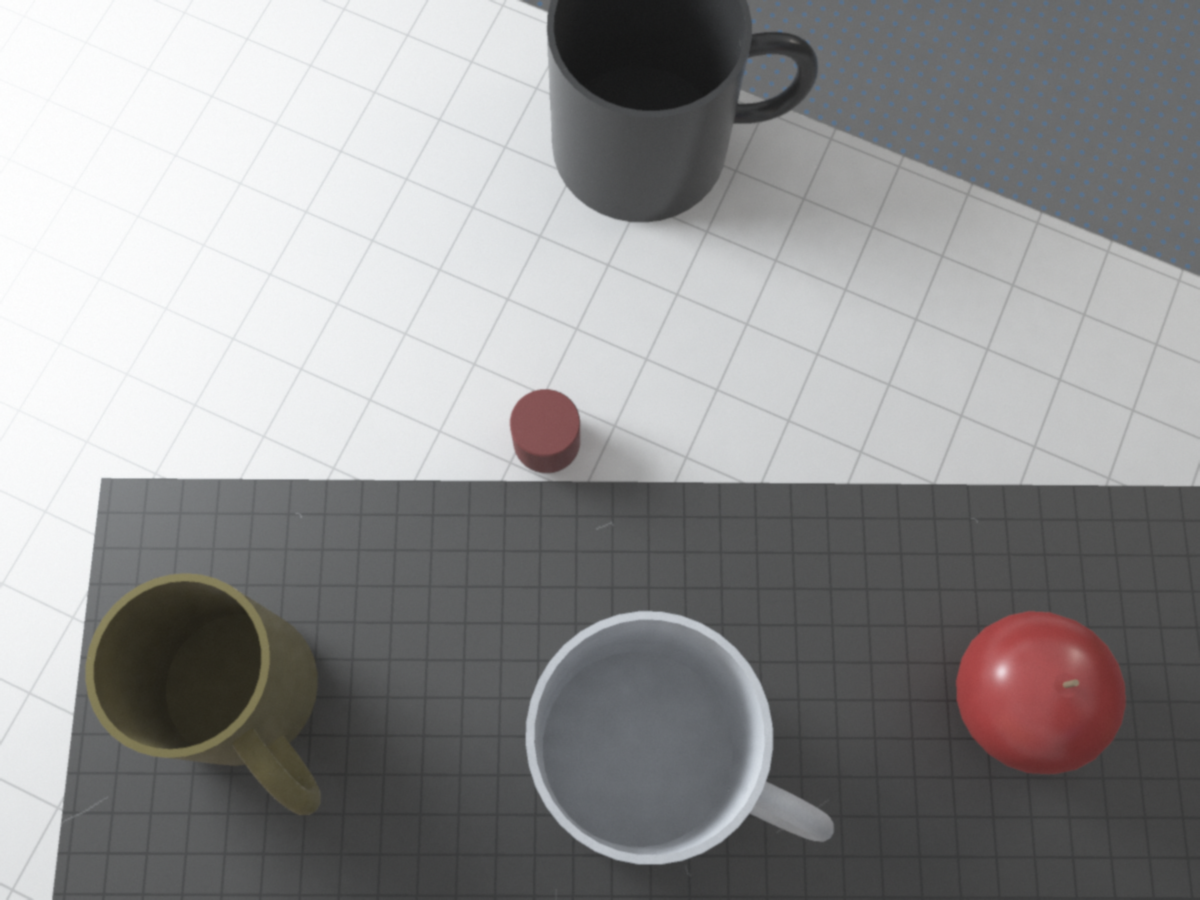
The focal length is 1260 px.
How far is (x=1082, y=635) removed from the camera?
20.60 inches

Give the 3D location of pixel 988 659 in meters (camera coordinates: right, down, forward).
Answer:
(0.162, 0.087, 0.525)

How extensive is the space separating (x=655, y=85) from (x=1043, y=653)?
339 mm

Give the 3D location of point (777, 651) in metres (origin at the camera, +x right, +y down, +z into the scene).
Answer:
(0.081, 0.092, 0.574)

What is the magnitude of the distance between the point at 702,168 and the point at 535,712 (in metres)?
0.278

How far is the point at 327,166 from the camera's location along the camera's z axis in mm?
639

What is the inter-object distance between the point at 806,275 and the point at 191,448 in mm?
309

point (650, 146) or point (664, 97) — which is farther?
point (664, 97)

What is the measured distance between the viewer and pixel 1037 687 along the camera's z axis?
1.673 ft

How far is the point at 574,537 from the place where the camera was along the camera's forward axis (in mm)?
587

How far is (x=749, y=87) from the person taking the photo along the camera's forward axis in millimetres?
1730

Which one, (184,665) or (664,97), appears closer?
(184,665)

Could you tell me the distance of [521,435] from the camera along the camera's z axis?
568 mm

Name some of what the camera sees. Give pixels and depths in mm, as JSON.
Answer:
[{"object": "cylinder", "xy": [545, 430], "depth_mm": 569}]

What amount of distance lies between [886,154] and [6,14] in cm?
46.4

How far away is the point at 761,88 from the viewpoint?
173.0 cm

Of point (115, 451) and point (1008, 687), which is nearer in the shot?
point (1008, 687)

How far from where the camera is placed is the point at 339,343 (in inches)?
24.12
